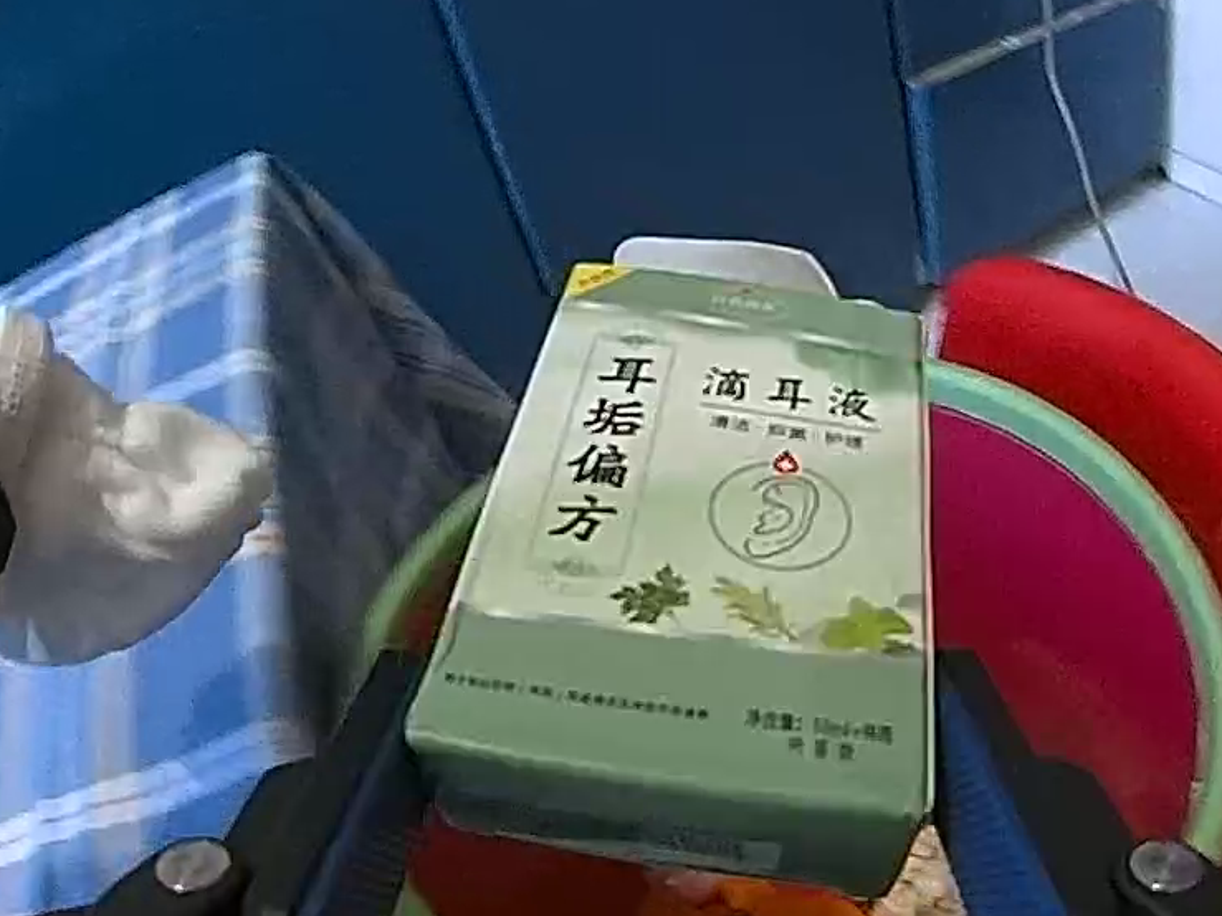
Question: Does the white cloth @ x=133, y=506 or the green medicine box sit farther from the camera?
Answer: The white cloth.

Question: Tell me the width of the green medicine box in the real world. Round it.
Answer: 5 centimetres.

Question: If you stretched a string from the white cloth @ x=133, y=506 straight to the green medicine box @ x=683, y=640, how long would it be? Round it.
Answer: 10 centimetres.

